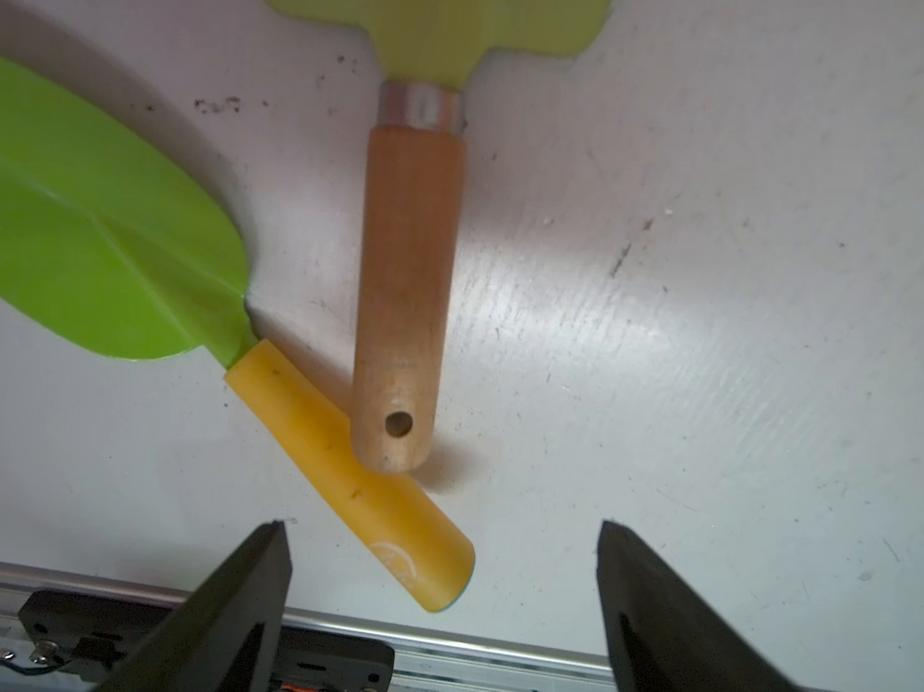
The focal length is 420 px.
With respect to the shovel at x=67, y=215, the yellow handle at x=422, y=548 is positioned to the right in the frame.
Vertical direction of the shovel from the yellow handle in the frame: up
